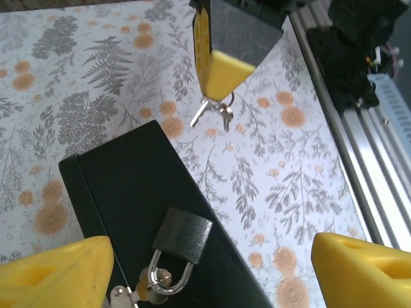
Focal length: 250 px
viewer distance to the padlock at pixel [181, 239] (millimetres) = 157
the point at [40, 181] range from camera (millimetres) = 379
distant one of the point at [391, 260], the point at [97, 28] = point at [97, 28]
